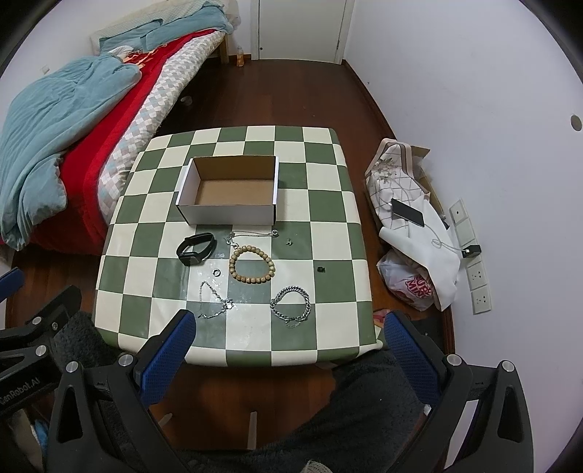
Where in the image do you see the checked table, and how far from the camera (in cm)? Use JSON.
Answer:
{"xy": [328, 203], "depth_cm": 45.8}

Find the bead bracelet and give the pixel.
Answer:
(251, 263)

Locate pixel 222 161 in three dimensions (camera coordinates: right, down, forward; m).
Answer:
(-0.135, -0.174, 0.414)

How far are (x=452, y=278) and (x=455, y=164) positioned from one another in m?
0.463

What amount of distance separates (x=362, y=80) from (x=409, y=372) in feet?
6.762

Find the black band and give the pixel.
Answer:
[194, 249]

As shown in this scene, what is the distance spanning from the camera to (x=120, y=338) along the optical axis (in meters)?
0.312

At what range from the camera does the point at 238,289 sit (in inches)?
14.80

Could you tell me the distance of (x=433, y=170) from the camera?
84.0cm

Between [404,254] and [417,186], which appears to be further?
[417,186]

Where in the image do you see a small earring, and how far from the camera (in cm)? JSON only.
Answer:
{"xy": [289, 241], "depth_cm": 41.8}

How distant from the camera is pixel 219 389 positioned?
65.2 centimetres

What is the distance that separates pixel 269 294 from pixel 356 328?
0.163 meters

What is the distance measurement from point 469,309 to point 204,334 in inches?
34.64

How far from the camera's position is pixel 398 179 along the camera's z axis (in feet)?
2.720

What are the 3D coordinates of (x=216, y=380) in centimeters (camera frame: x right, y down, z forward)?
(-26.0, 47.2, 66.5)

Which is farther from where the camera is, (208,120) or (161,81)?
(208,120)

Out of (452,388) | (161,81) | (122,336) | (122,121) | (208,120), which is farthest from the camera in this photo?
(208,120)

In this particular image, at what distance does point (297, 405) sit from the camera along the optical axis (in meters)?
0.654

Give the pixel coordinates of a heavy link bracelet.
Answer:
(291,303)

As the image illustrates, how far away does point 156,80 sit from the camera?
2.120 ft

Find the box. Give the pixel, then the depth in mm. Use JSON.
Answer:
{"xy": [233, 192], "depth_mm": 452}

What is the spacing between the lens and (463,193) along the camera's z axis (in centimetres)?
66.5
